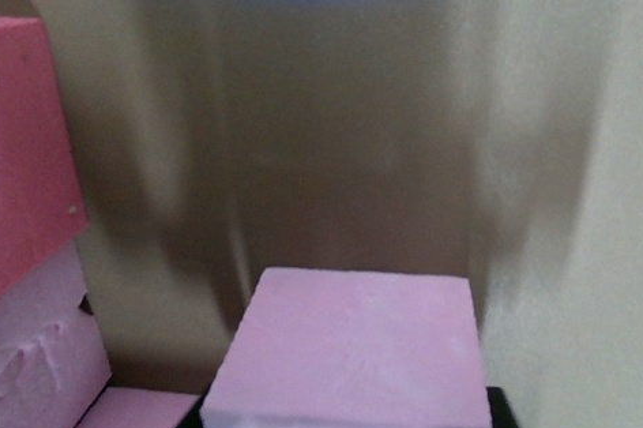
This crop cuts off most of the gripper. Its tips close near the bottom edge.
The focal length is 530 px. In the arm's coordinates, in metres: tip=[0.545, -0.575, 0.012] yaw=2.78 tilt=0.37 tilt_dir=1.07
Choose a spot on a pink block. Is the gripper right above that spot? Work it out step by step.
Pink block: pixel (14, 190)
Spot straight below the gripper: (362, 381)
Gap right in the picture ≈ -0.080 m
Gap up in the picture ≈ 0.081 m
Picture right, in the arm's axes = (cos(yaw), sin(yaw)) = (cos(2.78), sin(2.78)) = (-0.935, 0.354)
Picture up, in the arm's axes = (-sin(yaw), cos(yaw)) = (-0.354, -0.935)
Move = gap right · picture right + gap up · picture up = -0.080 · (-0.935, 0.354) + 0.081 · (-0.354, -0.935) = (0.046, -0.104) m
Goal = tip + move = (0.545, -0.575) + (0.046, -0.104) = (0.591, -0.679) m
Length of the move = √(0.046² + (-0.104)²) = 0.114 m
Lined up (within 0.02 m)? 0.114 ≥ 0.02, so no
